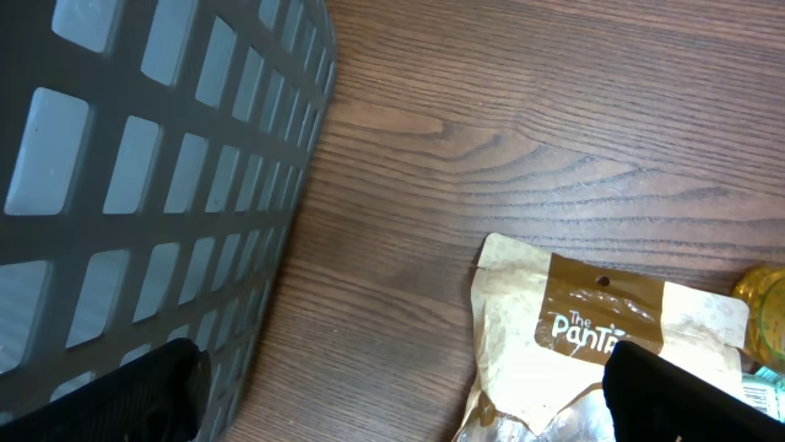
Give me the fingertip distance to the grey plastic basket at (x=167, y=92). (Unit: inches)

My estimate: 4.2 in.

how much further forward from fingertips to the bottle
(Unit: inches)

About 4.7 in along the axis.

Side of the bottle with respect to the end effector: left or right?

Right, as far as I can tell.

Is the packet positioned less than 10 in from the arm's fingertips?

Yes.

